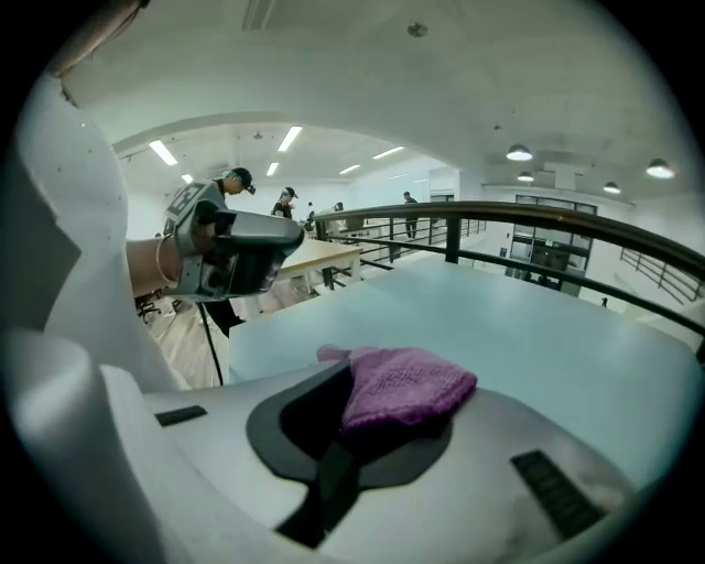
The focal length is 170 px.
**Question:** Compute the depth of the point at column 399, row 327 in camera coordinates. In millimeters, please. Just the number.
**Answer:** 330

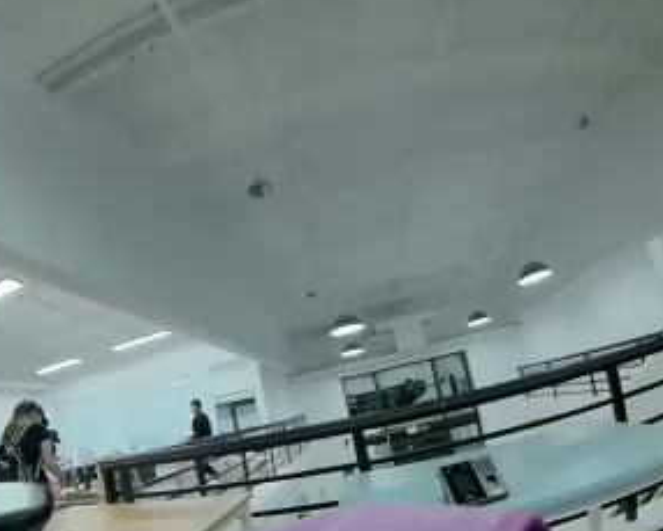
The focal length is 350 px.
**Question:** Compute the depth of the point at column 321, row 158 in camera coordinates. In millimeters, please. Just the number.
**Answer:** 3554

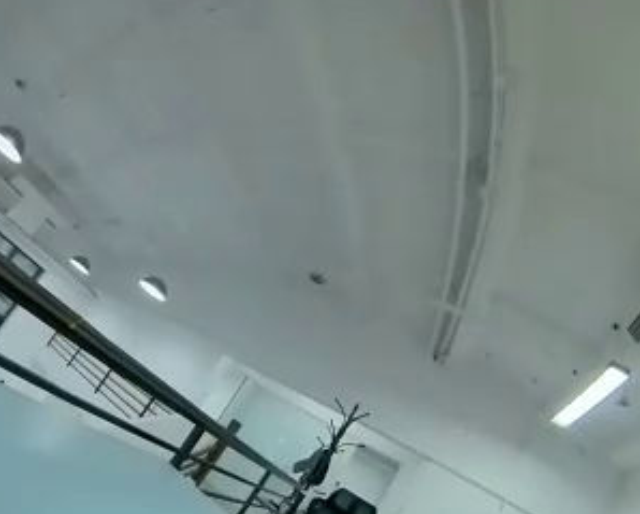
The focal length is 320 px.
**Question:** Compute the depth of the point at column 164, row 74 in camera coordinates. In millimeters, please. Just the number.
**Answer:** 2873

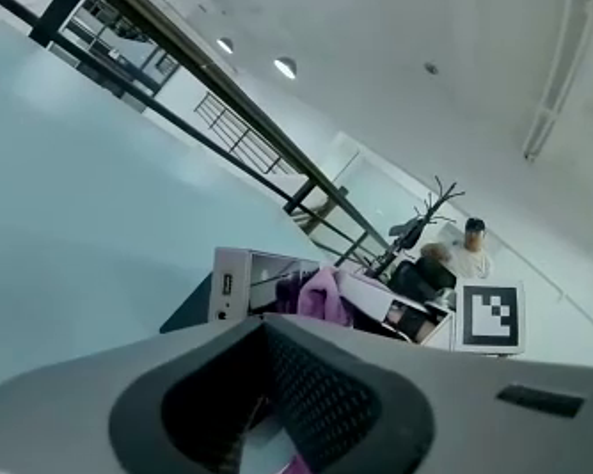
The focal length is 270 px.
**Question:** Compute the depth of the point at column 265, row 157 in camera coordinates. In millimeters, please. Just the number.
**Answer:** 5513

